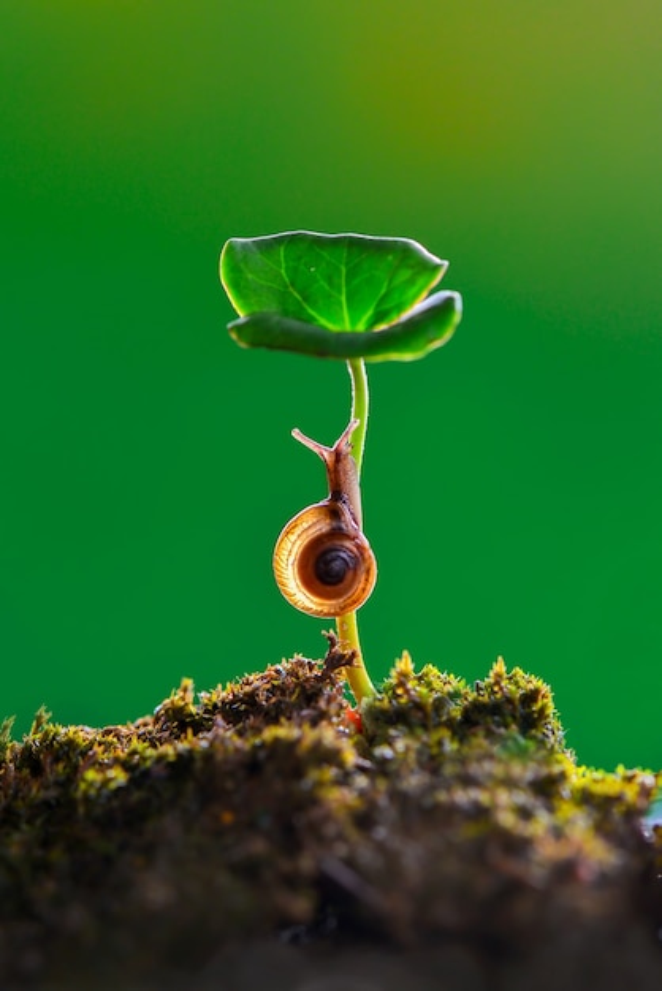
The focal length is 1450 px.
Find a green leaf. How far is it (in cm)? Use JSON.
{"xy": [357, 342], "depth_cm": 12.3}
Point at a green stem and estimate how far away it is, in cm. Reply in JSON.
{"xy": [358, 447], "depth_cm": 14.6}
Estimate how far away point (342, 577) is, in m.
0.14
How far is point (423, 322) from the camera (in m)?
0.12
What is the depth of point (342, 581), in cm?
13.7
